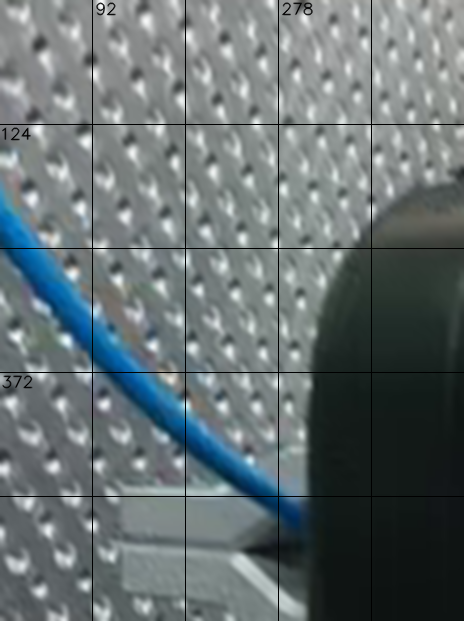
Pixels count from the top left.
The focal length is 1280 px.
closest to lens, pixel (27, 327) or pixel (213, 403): Pixel (27, 327).
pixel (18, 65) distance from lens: 15 in.
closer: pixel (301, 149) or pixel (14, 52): Pixel (14, 52).
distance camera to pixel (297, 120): 19 in.
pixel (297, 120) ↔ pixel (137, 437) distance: 5 in.
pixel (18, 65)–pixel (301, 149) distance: 5 in.
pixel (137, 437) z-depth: 17 in.
